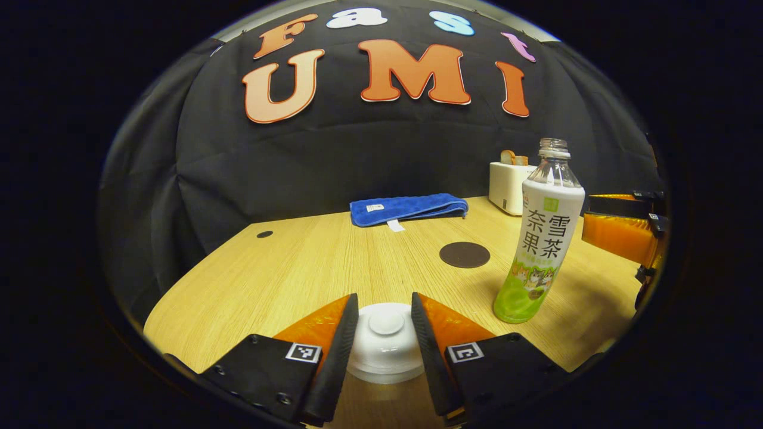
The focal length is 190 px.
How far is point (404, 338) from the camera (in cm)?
10.5
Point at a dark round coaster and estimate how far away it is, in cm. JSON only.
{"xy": [465, 255], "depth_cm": 32.0}
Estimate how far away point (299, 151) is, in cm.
53.0
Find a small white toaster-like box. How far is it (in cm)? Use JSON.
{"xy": [509, 174], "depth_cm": 42.7}
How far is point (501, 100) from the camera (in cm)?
44.5
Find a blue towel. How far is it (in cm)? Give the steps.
Location: (403, 207)
Edge pixels: (350, 214), (466, 202)
Size in the image = √((466 - 350)² + (214 - 202)²) = 117 px
Actual size ≈ 34.2 cm
Distance from the camera = focal length · actual size / size in the image = 190 · 34.2 / 117 = 55.5 cm
